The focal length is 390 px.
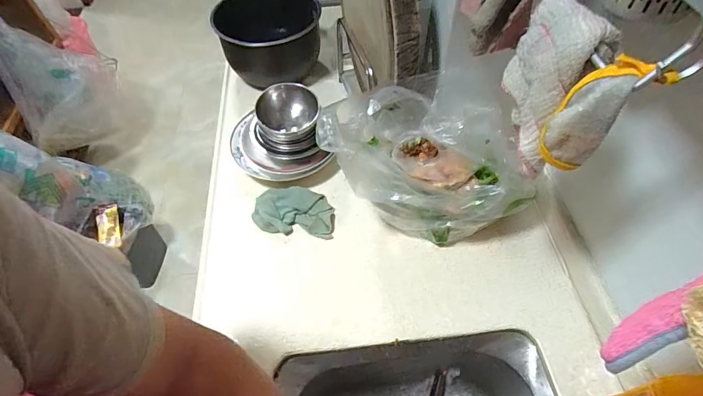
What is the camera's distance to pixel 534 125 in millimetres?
391

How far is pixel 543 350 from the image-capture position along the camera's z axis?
1.869ft

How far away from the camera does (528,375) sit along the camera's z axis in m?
0.576

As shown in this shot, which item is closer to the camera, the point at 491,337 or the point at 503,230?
the point at 491,337

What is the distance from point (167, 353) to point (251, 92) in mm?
747

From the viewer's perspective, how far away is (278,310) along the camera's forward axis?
60.7cm

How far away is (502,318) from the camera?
0.593m

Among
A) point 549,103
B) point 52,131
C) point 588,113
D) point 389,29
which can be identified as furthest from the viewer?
point 52,131

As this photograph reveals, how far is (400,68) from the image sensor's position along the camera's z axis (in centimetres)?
58.4

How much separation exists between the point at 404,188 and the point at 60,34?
6.466 feet

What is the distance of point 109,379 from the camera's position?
27.2 cm

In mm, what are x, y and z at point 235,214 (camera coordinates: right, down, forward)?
(-210, 31, 709)

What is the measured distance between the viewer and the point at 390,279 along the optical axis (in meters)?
0.638

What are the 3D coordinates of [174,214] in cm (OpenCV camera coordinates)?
(-85.7, 8.2, 189.8)

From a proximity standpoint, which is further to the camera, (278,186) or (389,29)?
(278,186)

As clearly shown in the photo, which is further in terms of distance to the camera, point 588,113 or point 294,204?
point 294,204

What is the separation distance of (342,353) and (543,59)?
46.2 centimetres

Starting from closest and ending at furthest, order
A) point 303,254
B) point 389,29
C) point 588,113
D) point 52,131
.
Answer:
point 588,113 < point 389,29 < point 303,254 < point 52,131

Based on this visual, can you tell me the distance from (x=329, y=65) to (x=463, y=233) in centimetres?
56.2

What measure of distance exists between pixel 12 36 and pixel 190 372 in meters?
1.587

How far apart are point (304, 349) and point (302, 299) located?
0.256 feet

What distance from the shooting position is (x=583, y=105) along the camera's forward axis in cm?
32.9

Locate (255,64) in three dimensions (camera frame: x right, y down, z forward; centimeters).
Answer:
(-20.9, -29.0, 85.2)
